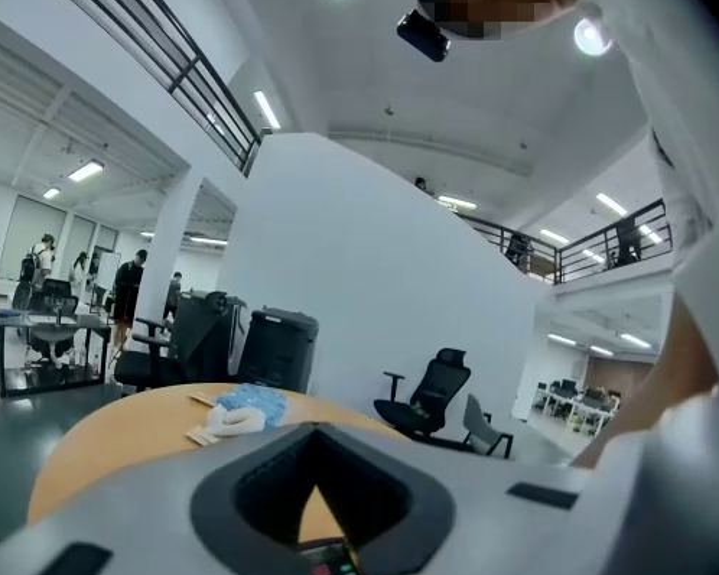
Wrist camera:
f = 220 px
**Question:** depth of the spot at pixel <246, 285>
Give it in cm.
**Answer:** 231.5 centimeters.

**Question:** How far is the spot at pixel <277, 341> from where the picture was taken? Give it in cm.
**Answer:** 154.9 centimeters.

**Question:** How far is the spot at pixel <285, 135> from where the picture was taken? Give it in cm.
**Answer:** 275.6 centimeters.

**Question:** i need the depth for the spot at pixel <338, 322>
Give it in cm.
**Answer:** 223.2 centimeters.

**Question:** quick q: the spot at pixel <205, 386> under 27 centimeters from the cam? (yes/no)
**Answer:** No.

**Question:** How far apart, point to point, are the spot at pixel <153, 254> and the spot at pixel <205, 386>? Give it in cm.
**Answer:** 186.2 centimeters.

